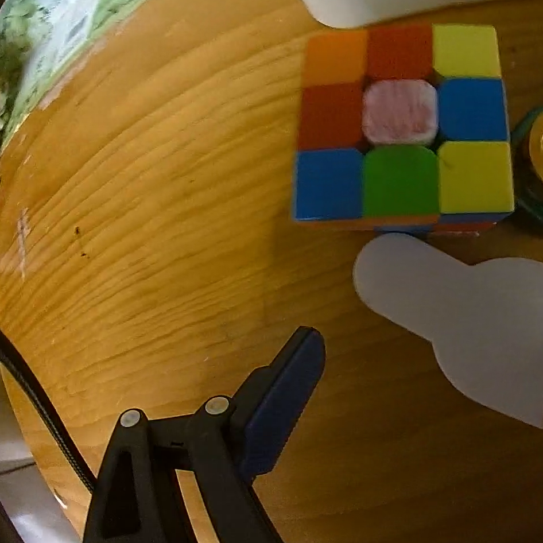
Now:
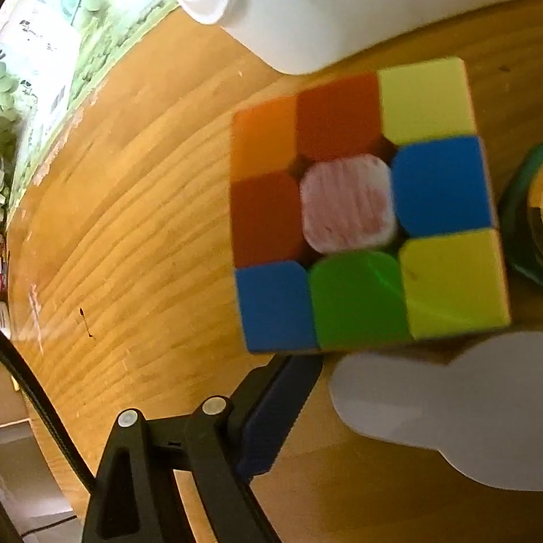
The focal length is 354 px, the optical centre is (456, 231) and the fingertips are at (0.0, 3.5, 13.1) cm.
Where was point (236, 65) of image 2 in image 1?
[277, 13]
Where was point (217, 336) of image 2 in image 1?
[232, 247]
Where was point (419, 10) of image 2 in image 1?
out of view
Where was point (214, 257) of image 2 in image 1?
[238, 175]
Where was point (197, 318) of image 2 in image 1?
[212, 230]
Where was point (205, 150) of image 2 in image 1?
[238, 83]
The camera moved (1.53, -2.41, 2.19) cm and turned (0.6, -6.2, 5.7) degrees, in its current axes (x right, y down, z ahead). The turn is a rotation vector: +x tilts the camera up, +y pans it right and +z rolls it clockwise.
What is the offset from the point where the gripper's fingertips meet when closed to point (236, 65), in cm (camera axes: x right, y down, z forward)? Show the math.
Match in image 1: (277, 13)
Lens distortion: large, but it has little effect on this depth
Corrected for the turn = (277, 13) rotated by (-0.6, 6.2, -5.7) degrees = (305, 45)
Disparity in x = 305 - 236 = 69 px
Pixels from centre = 305 - 456 = -151 px
Depth = (focal length * move right - pixels from centre * move ahead) / disparity = (354 * 1.53 - (-151) * 2.19) / 69 = (541.62 - (-330.69)) / 69 = 872.31 / 69 = 12.6 cm
Right of the camera ~ -10.1 cm
Down from the camera ~ -7.6 cm
Offset = (right, down, depth) - fingertips = (-10.1, -7.6, 12.6) - (0.0, 3.5, 13.1) = (-10.1, -11.1, -0.5) cm
Between the fingers? no
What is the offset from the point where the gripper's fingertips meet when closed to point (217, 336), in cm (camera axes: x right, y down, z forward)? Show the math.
Match in image 1: (232, 247)
Lens distortion: too large to triangulate
Depth ~ 11.2 cm
Right of the camera ~ -9.4 cm
Down from the camera ~ 4.1 cm
Offset = (right, down, depth) - fingertips = (-9.4, 4.1, 11.2) - (0.0, 3.5, 13.1) = (-9.4, 0.6, -1.9) cm
Between the fingers? no
